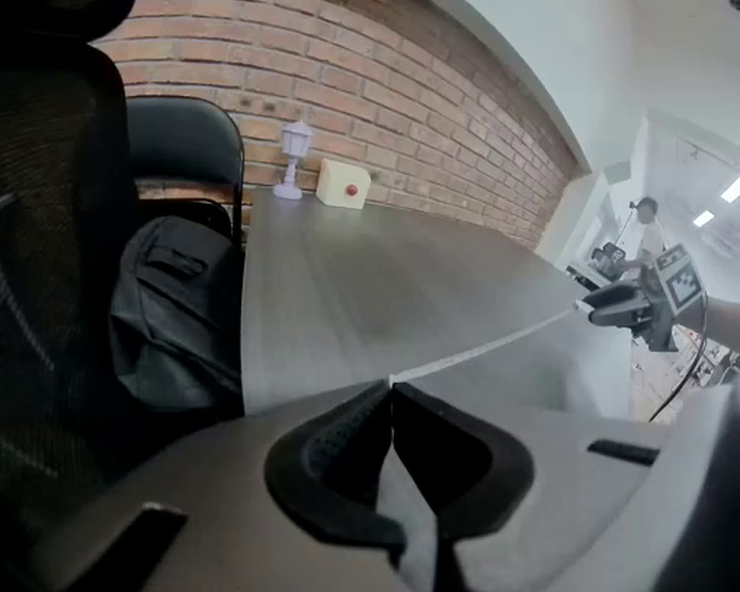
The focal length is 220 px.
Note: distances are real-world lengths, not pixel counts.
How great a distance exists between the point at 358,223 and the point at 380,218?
99 mm

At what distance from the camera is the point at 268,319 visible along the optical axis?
0.666ft

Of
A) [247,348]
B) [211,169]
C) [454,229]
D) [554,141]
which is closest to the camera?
[247,348]

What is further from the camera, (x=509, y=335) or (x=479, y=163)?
(x=479, y=163)

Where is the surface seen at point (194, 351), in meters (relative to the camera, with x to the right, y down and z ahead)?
(-0.144, 0.048, 0.155)

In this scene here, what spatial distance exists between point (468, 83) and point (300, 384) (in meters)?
0.976

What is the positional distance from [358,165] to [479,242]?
1.580 feet

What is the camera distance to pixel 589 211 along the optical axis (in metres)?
1.135

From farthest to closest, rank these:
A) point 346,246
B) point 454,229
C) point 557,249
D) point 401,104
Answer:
point 557,249, point 454,229, point 401,104, point 346,246

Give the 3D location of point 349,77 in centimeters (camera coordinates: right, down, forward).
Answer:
(-6.9, -58.4, 42.4)

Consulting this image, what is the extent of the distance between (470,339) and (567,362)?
0.596 ft

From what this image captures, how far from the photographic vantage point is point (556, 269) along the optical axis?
2.558ft

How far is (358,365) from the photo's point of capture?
0.190 metres

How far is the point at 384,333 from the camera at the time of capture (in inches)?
9.03

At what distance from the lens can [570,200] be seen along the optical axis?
115.1 cm

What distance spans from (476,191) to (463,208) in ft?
0.339

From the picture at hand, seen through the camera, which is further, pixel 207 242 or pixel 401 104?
pixel 401 104

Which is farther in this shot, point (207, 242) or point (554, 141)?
point (554, 141)

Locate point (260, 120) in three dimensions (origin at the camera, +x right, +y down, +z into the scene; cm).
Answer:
(-28.9, -43.7, 42.6)

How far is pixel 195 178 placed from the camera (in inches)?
16.86

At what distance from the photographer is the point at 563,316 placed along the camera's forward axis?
39.0 centimetres

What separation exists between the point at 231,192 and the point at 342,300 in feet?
1.667

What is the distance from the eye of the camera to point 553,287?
544mm
